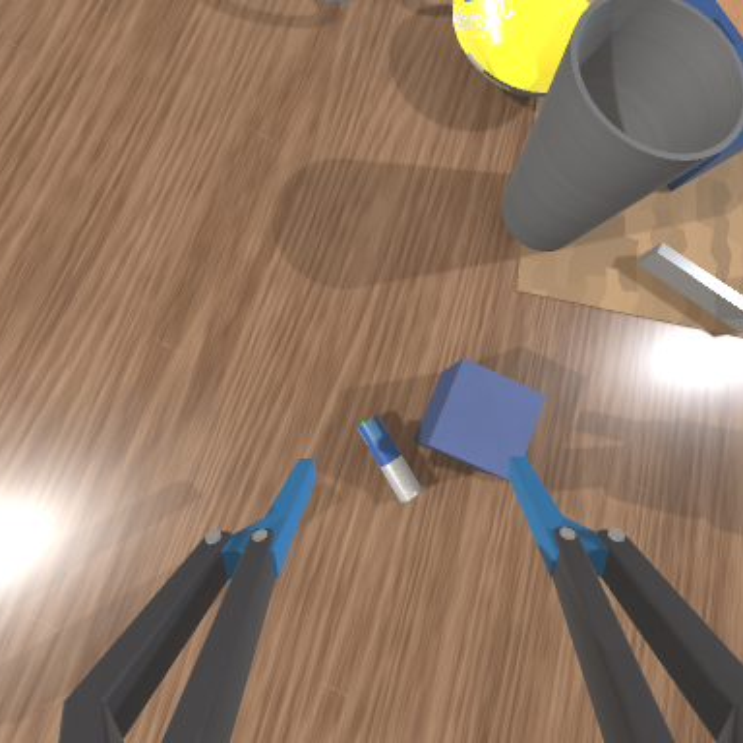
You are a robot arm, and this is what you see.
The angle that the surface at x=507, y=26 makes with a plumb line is 54°.
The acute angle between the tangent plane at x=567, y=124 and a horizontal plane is 83°.
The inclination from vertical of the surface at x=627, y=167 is 7°.
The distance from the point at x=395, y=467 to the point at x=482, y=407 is 6.1cm.
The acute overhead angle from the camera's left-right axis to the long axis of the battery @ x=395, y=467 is 59°.
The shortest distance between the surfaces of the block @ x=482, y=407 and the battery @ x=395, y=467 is 1.1cm.
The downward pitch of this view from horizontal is 81°.
